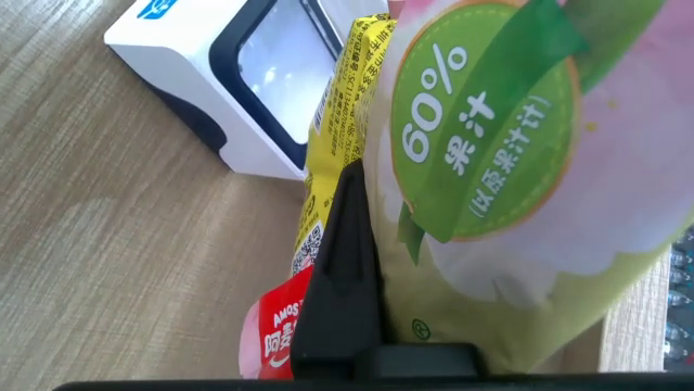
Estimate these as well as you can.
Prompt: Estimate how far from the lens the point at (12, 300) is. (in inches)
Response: 6.9

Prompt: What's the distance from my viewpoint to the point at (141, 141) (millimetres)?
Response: 214

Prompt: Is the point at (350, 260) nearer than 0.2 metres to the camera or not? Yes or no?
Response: yes

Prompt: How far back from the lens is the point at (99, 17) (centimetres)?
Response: 17.9

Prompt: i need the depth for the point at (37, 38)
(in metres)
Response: 0.161

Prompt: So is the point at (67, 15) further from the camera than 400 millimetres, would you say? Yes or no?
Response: no

